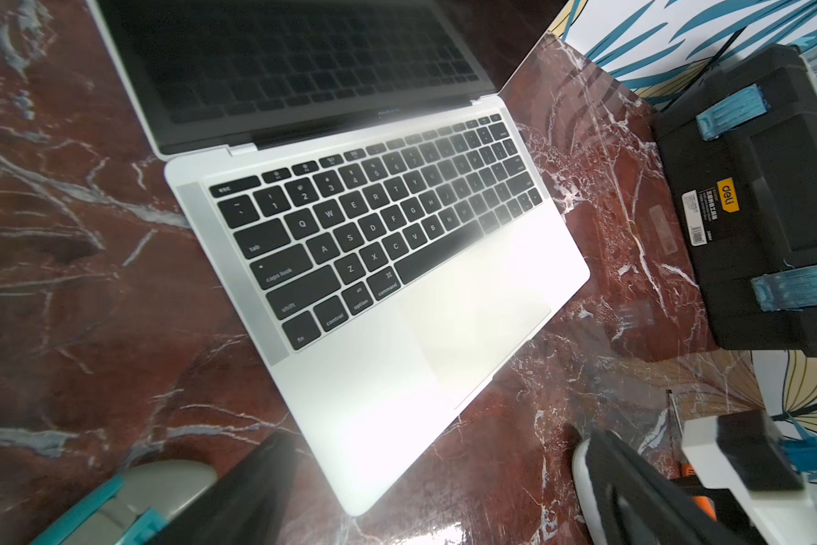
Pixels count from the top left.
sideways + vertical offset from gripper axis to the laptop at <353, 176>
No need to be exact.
Left by 6 centimetres, up by 4 centimetres
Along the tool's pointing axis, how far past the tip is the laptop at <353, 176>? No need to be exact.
~16 centimetres
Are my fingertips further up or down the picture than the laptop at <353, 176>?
Down
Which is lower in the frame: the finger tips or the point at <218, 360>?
The finger tips
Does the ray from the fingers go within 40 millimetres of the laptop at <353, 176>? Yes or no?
No
